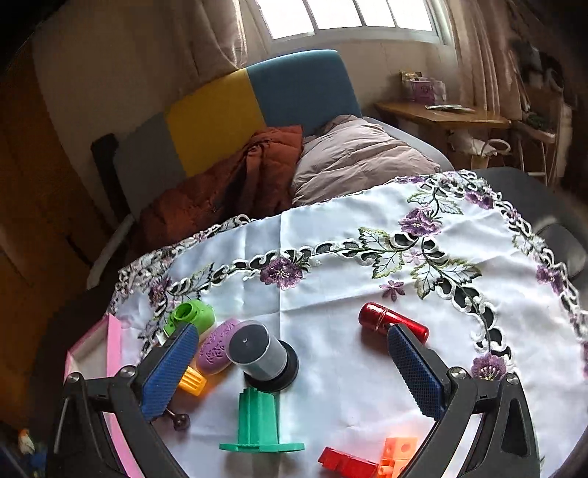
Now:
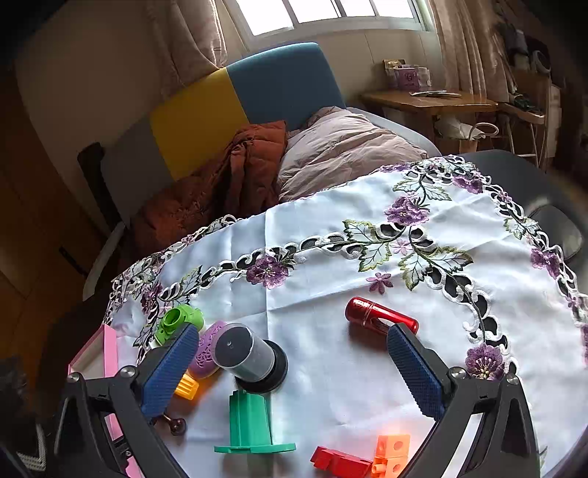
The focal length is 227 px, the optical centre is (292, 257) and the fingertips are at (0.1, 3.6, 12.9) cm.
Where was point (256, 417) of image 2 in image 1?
[265, 416]
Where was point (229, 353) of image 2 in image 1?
[244, 349]
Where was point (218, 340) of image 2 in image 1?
[233, 336]
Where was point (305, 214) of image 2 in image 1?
[320, 219]
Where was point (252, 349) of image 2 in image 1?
[268, 347]
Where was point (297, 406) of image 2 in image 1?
[306, 406]
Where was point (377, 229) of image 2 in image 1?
[391, 239]
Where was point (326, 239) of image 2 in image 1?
[341, 245]
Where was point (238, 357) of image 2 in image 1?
[253, 355]
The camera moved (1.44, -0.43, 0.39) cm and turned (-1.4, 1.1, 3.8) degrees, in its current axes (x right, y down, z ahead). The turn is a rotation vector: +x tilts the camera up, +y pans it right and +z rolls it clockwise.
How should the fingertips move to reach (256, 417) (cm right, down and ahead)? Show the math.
Match in image 1: (265, 416)
Lens distortion: too large to triangulate
Estimated depth ≈ 15.3 cm
Right of the camera ≈ -3.0 cm
Down from the camera ≈ 13.4 cm
Offset = (right, down, depth) - fingertips = (-3.0, 13.4, 15.3) - (0.1, 3.6, 12.9) = (-3.1, 9.8, 2.4) cm
Between the fingers? no
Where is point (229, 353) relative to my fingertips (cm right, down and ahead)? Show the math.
Match in image 1: (244, 349)
Lens distortion: too large to triangulate
Estimated depth ≈ 16.6 cm
Right of the camera ≈ -5.1 cm
Down from the camera ≈ 7.7 cm
Offset = (right, down, depth) - fingertips = (-5.1, 7.7, 16.6) - (0.1, 3.6, 12.9) = (-5.2, 4.1, 3.7) cm
Between the fingers? no
